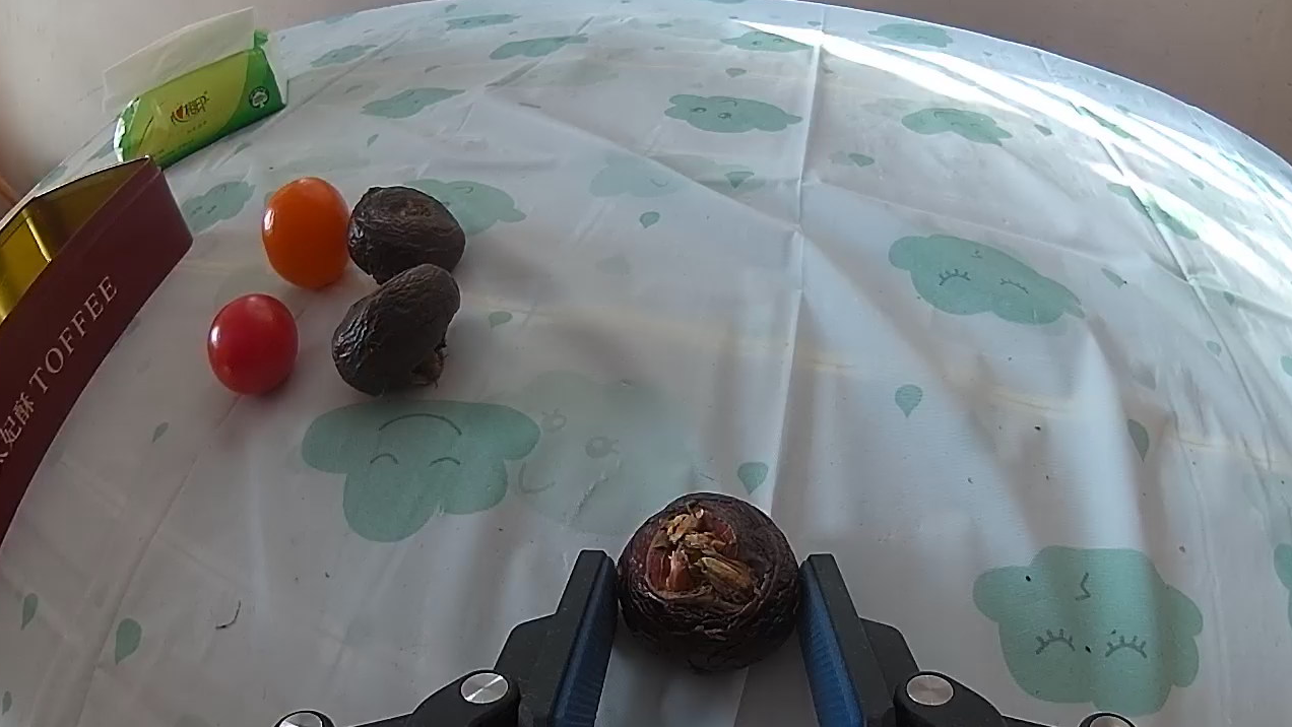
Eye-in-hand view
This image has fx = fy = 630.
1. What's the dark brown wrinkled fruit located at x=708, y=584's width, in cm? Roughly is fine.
It's about 3 cm across.
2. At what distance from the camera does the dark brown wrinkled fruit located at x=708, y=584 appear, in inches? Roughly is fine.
Maybe 4 in.
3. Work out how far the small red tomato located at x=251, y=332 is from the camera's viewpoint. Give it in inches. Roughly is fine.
About 6 in from the camera.
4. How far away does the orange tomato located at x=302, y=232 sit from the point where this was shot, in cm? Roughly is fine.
Looks like 17 cm.
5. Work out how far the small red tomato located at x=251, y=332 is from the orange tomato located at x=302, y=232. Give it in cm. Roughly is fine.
Looks like 4 cm.
